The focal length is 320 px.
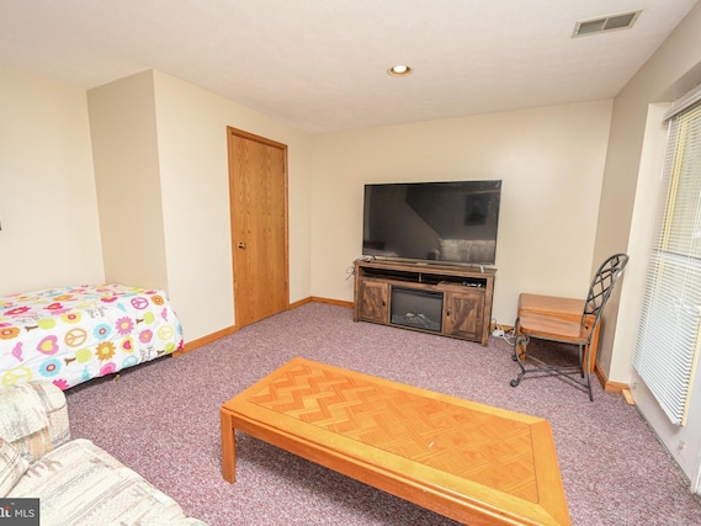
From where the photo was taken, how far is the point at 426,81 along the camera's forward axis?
103 inches

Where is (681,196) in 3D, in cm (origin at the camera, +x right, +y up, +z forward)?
(193, 39, 187)

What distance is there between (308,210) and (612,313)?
349cm

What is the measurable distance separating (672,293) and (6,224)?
470cm

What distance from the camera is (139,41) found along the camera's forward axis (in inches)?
81.0

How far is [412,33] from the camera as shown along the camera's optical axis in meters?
1.93

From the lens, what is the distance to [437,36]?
1.96 meters

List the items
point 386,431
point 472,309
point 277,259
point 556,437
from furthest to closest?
point 277,259
point 472,309
point 556,437
point 386,431

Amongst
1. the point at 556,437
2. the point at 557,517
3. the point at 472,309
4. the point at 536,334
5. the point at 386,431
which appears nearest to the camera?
the point at 557,517

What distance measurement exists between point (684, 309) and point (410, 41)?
2.18 m

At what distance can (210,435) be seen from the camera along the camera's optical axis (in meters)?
1.83

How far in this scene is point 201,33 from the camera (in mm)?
1958

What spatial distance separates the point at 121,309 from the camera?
2454 millimetres

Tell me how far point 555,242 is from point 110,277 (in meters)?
4.48

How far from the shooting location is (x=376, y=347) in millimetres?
3095

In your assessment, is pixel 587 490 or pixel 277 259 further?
pixel 277 259

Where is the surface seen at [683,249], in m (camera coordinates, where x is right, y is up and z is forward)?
(1.87, 0.08, 1.80)

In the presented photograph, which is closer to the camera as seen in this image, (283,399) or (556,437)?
(283,399)

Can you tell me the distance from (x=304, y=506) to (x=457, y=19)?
2.59 m

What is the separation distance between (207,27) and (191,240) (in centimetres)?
169

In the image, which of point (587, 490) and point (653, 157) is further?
point (653, 157)

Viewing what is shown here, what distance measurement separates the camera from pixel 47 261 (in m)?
2.81

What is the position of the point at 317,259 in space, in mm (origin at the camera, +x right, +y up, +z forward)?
(-483, 54, 4614)
